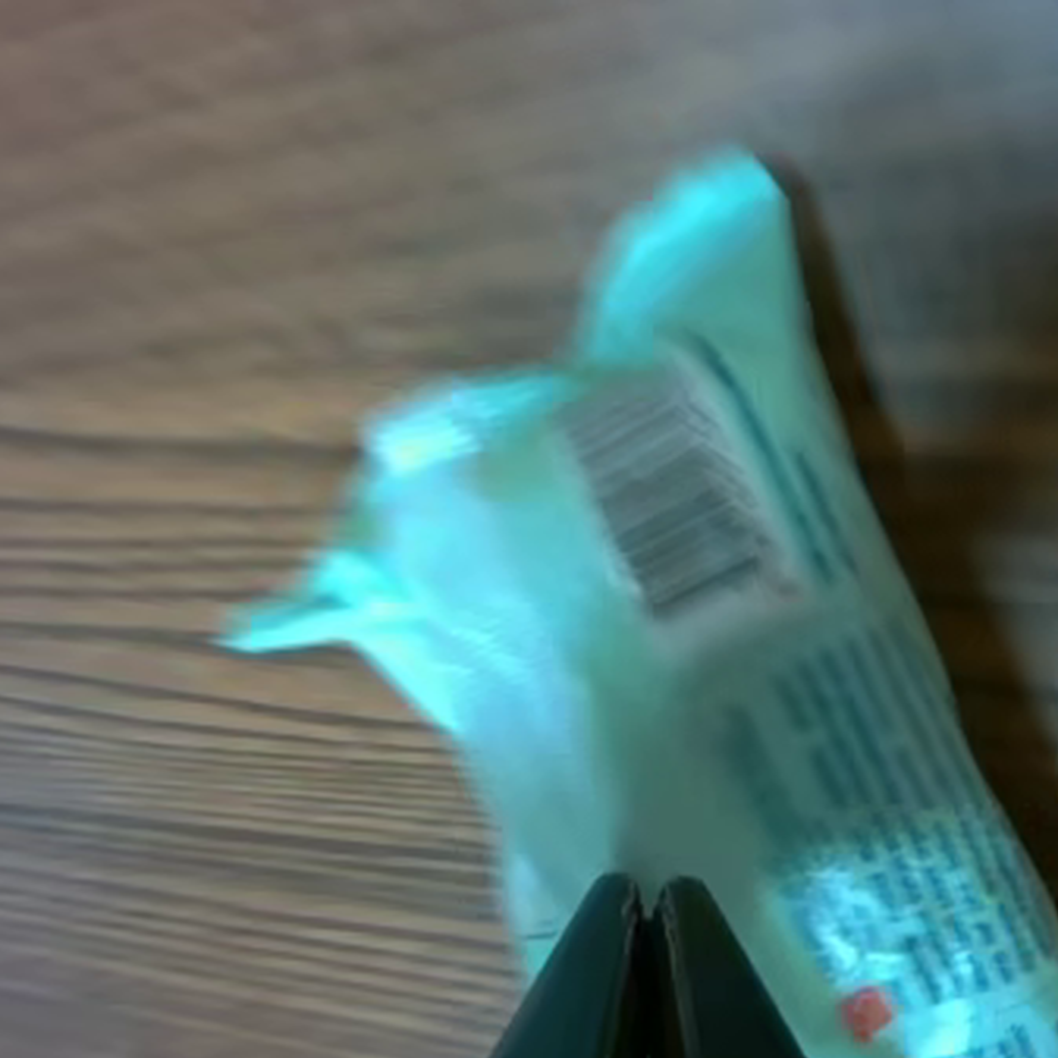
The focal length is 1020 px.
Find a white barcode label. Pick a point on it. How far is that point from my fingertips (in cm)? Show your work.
Where the fingertips would meet: pixel (641, 934), depth ≈ 9.5 cm
White barcode label: pixel (657, 456), depth ≈ 11.5 cm
Forward = object depth - fingertip depth = 11.5 - 9.5 = 2.0 cm
Right of the fingertips ≈ 0.2 cm
Down from the fingertips ≈ -4.7 cm
Total distance = √(forward² + right² + down²) = √(2.0² + 0.2² + (-4.7)²) = 5.1 cm
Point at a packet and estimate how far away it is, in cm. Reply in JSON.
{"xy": [607, 576], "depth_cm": 12.0}
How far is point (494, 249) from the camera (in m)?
0.125
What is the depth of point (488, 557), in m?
0.126
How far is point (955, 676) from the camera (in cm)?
12.5
